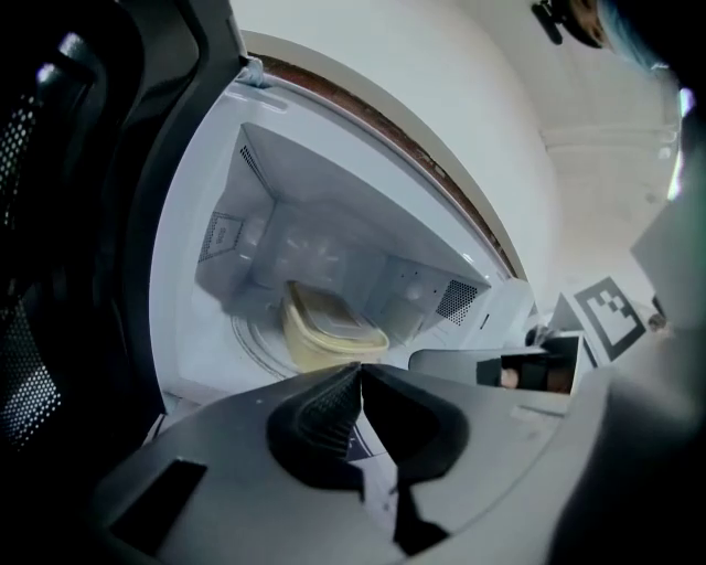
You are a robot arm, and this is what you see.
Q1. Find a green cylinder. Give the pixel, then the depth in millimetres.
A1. No green cylinder in view, so I can't say.

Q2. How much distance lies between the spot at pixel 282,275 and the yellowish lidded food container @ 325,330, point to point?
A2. 238 millimeters

